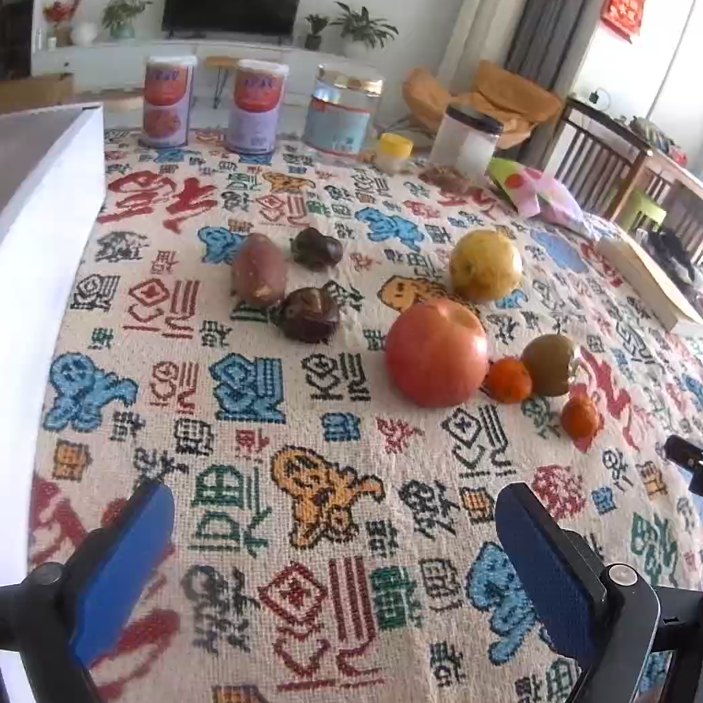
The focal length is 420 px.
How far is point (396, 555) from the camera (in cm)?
19.7
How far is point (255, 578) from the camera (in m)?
0.176
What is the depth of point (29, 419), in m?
0.180
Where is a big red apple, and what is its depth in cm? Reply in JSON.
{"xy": [438, 349], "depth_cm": 23.5}
